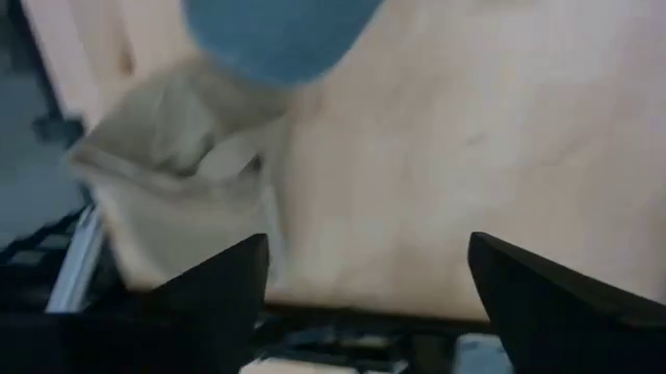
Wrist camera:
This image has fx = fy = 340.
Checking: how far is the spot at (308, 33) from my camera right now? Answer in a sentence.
It's roughly 0.232 metres from the lens.
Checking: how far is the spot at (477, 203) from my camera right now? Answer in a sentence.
It's roughly 0.297 metres from the lens.
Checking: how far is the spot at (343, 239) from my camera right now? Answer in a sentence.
It's roughly 0.338 metres from the lens.
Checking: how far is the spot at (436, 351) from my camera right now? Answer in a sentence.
It's roughly 0.339 metres from the lens.
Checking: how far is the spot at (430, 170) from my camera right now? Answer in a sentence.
It's roughly 0.292 metres from the lens.
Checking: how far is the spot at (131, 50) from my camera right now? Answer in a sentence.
It's roughly 0.294 metres from the lens.
